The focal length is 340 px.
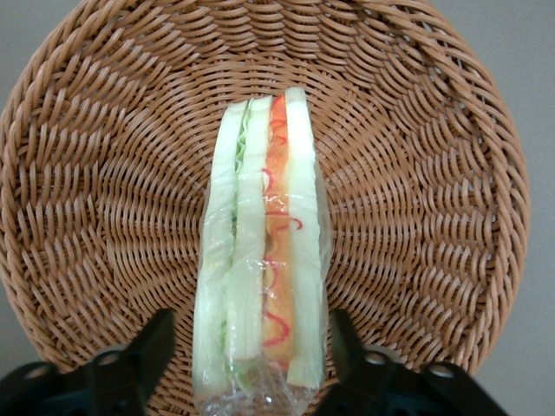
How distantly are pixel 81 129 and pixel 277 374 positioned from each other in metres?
0.18

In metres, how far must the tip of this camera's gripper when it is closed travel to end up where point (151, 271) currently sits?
0.10

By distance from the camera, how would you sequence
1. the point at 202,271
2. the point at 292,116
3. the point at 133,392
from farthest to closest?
the point at 292,116, the point at 202,271, the point at 133,392

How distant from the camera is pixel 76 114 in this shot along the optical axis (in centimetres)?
19.7

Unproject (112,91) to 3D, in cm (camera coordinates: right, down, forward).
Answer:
(-10.1, -7.3, 20.1)

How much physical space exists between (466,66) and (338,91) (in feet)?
0.23

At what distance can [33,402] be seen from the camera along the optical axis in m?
0.09

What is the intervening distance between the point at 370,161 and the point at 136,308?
0.19 m

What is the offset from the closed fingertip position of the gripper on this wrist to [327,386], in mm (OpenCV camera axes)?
(44, 66, 63)

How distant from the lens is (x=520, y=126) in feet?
0.71

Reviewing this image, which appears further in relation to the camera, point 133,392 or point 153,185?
point 153,185

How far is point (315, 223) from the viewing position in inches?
5.28

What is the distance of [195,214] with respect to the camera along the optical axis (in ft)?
0.74

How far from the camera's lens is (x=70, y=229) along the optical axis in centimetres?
21.9

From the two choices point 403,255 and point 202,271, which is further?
point 403,255

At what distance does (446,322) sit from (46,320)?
242 mm

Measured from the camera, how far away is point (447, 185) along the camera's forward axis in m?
0.19

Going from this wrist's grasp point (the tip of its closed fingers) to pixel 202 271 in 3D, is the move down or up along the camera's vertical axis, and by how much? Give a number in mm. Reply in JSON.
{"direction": "up", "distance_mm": 29}

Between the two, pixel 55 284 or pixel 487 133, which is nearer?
pixel 487 133

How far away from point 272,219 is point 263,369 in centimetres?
5.4

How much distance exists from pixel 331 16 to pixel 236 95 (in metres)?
0.07

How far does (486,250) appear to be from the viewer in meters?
0.18

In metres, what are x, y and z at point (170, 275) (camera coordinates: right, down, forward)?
(-0.077, 0.044, 0.235)

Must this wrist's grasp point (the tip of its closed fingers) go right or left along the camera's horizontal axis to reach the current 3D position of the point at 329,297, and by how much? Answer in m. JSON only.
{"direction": "right", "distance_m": 0.046}

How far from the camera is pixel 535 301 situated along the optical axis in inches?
9.36

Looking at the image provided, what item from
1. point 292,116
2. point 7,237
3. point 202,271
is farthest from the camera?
point 7,237

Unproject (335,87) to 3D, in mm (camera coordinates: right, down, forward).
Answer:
(34, -76, 206)
